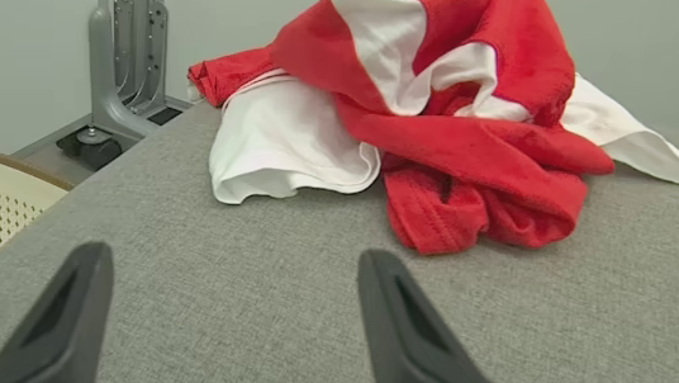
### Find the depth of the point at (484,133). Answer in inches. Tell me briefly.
12.1 inches or so.

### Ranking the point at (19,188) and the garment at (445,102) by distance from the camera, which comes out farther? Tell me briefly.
The point at (19,188) is further.

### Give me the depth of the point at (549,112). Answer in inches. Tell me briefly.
13.4 inches.

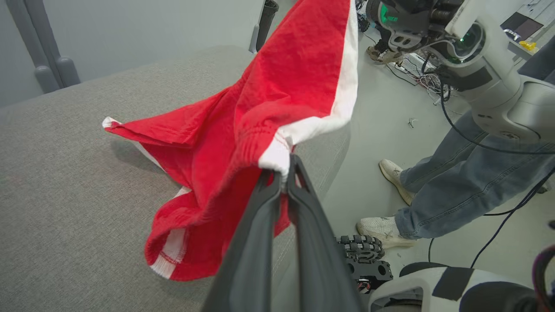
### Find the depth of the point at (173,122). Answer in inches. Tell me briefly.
11.0 inches or so.

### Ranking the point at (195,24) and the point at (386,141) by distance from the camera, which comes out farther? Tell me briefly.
The point at (386,141) is further.

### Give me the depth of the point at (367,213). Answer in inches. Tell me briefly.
33.5 inches.

